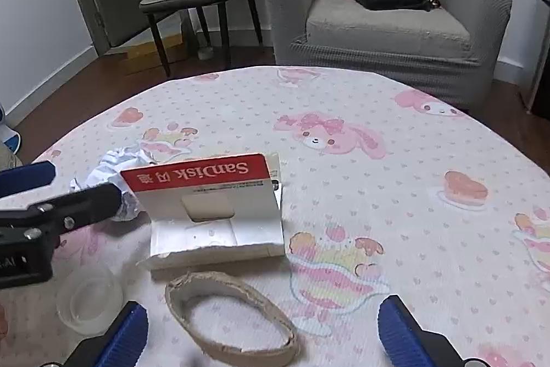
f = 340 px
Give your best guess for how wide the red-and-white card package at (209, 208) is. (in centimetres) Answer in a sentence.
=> The span of the red-and-white card package at (209, 208) from edge to edge is 5.2 centimetres.
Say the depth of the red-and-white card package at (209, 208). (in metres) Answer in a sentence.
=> The red-and-white card package at (209, 208) is at a depth of 0.182 metres.
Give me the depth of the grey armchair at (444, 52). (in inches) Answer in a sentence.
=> In camera coordinates, the grey armchair at (444, 52) has a depth of 30.0 inches.
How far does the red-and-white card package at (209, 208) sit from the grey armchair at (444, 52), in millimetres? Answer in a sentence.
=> From the grey armchair at (444, 52) to the red-and-white card package at (209, 208) it is 898 millimetres.
